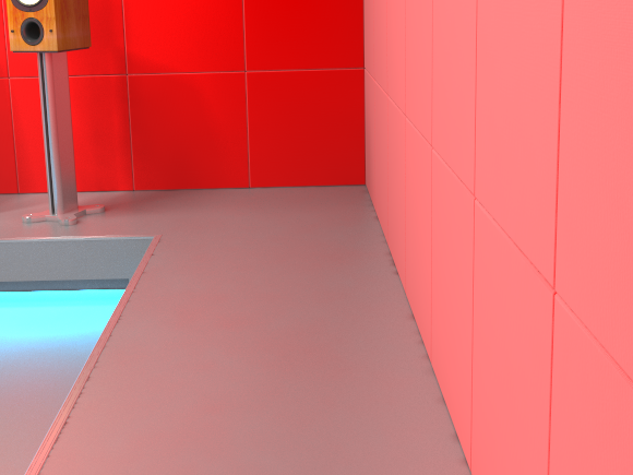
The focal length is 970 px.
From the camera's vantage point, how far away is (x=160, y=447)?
186 cm

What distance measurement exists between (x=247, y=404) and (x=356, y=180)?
2224mm

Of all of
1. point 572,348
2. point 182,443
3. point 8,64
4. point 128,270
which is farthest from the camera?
point 8,64

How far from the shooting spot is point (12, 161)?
13.4 feet

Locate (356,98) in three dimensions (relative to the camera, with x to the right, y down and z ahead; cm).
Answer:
(17, -58, 406)

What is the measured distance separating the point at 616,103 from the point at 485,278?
68 centimetres

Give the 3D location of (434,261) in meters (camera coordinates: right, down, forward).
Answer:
(0.26, 0.05, 2.11)

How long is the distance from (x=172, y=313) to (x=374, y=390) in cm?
72

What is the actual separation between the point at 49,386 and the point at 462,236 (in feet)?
4.94

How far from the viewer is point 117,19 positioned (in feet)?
13.0

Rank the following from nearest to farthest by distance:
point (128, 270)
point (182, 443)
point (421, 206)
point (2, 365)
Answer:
1. point (182, 443)
2. point (421, 206)
3. point (2, 365)
4. point (128, 270)

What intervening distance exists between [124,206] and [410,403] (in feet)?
6.92

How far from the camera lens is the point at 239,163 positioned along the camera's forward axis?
4.12 meters

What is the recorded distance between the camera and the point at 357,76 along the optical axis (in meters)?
4.04

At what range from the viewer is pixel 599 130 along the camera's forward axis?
94 cm

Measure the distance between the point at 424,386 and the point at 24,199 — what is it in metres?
2.45

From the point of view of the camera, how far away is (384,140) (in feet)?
10.5

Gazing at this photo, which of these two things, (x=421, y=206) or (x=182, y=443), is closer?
(x=182, y=443)

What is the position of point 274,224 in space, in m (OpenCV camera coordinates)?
(-0.15, -0.05, 3.53)

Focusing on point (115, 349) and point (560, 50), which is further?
point (115, 349)

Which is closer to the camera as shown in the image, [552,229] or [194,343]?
[552,229]

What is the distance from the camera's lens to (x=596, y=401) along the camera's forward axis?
0.99 m

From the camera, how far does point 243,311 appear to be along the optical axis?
103 inches
